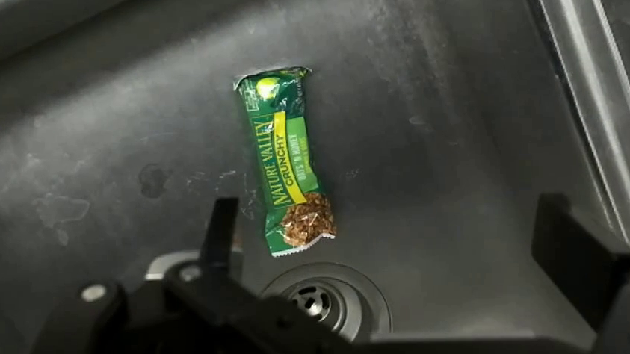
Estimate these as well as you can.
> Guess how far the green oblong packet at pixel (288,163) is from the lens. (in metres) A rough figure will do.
0.37
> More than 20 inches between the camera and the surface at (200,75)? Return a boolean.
false
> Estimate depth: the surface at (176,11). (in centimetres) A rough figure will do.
36
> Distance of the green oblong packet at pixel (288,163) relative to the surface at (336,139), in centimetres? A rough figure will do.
5
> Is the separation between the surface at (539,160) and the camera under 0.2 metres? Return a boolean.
false
